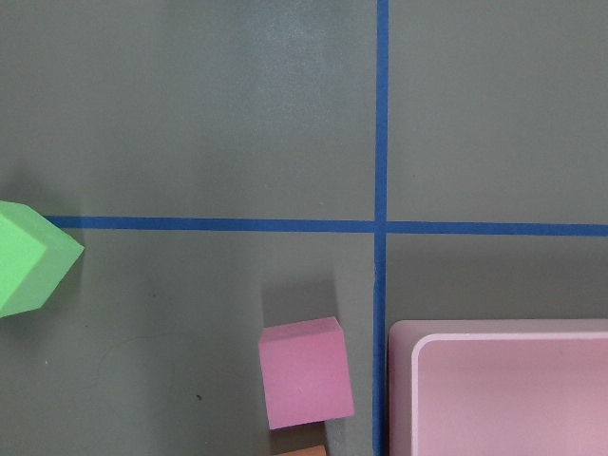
Depth reading at the pink bin @ column 503, row 380?
=> around 366 millimeters
How far does the pink cube @ column 305, row 372 lie from the point of view of this shot?
=> around 292 millimeters
Depth to pixel column 493, row 220, please.
=> around 370 millimeters
